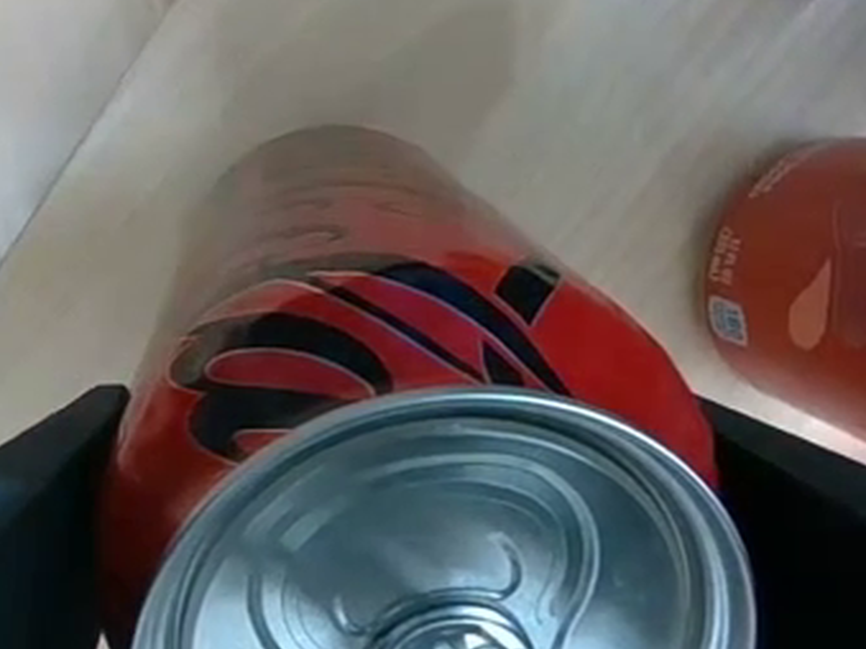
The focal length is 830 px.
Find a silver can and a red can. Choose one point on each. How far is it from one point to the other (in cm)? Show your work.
Silver can: pixel (450, 586), depth ≈ 7.1 cm
Red can: pixel (366, 287), depth ≈ 7.5 cm
Gap across the image ≈ 2.6 cm
Depth gap = 7.5 - 7.1 = 0.4 cm
Total distance = sqrt(gap across the image^2 + depth gap^2) = sqrt(2.6^2 + 0.4^2) = 2.6 cm
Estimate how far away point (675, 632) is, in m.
0.074
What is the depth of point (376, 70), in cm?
18.6
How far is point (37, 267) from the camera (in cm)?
18.2
